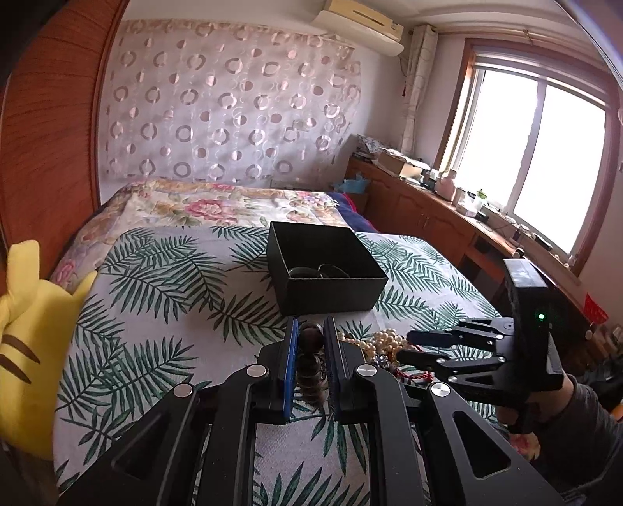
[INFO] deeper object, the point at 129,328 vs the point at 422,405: the point at 129,328
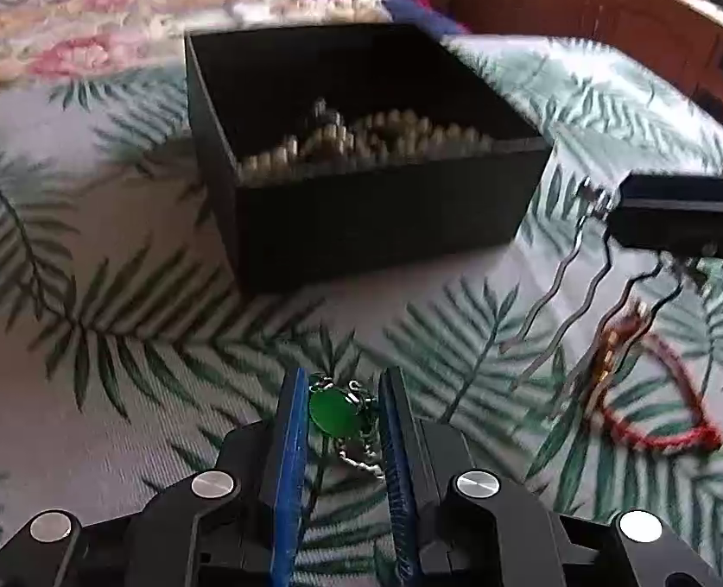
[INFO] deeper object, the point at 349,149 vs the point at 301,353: the point at 349,149
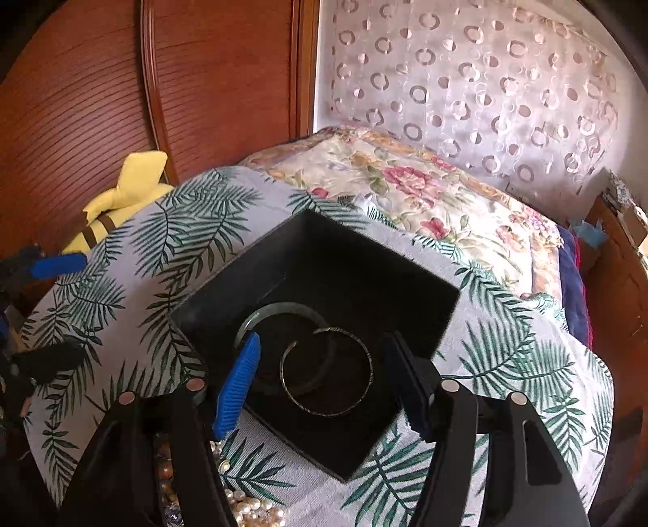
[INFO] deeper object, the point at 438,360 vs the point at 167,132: the point at 167,132
